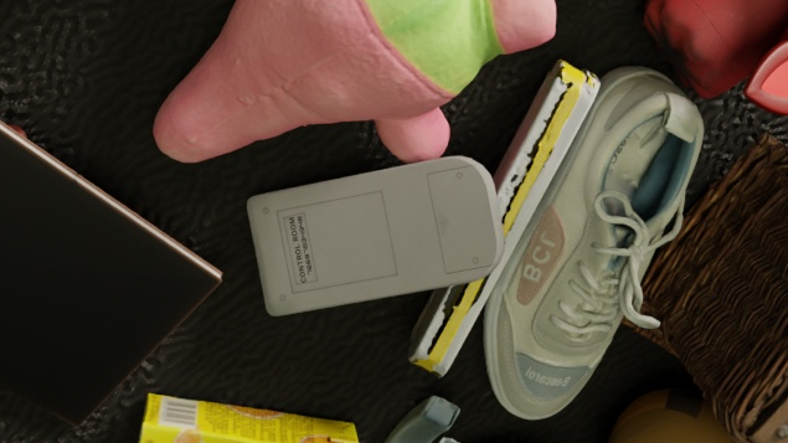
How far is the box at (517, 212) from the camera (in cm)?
70.0
